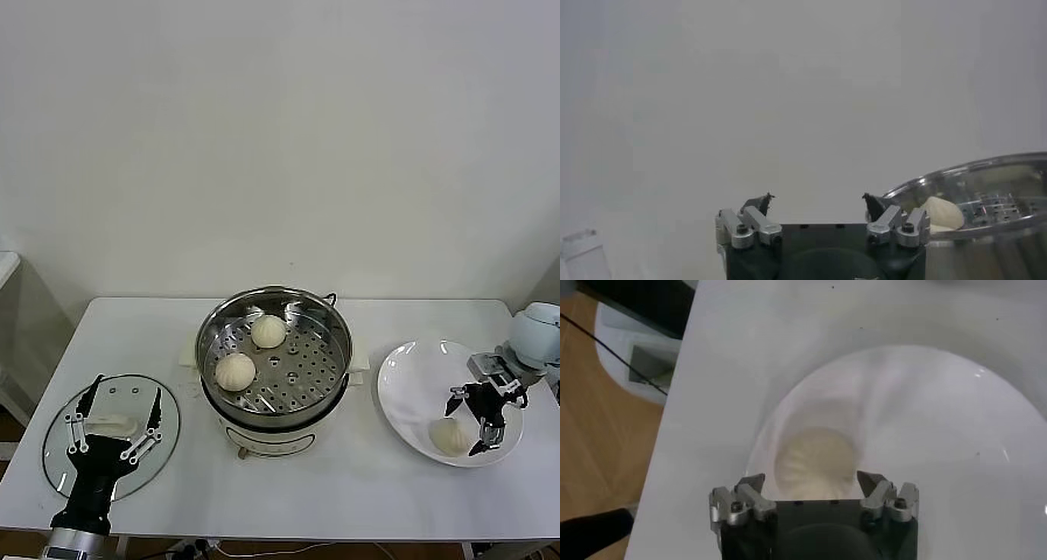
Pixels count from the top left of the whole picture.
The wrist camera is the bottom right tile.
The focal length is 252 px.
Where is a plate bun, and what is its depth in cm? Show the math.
Location: (815, 462)
Edge pixels: (775, 464), (856, 464)
Apparent span = 856 - 775 = 81 px
True span ~ 7.8 cm
Distance = focal length * true span / apparent span = 252 * 7.8 / 81 = 24.3 cm
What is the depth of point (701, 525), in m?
0.269
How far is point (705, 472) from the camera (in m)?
0.276
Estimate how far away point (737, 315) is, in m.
0.295
